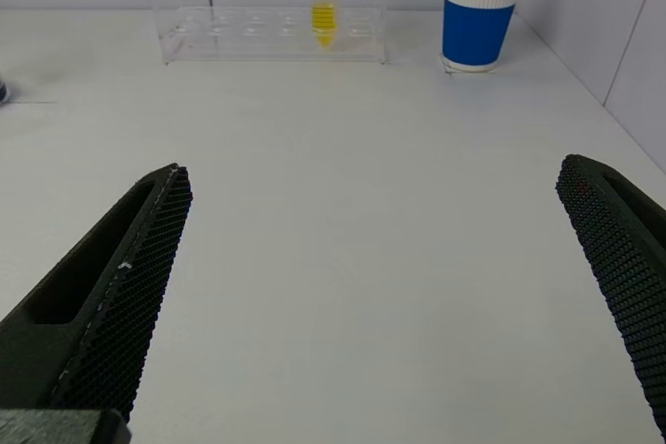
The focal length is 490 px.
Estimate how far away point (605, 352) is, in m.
0.25
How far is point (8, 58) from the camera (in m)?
0.52
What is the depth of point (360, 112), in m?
0.44
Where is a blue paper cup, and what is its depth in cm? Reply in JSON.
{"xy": [481, 2], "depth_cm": 45.4}
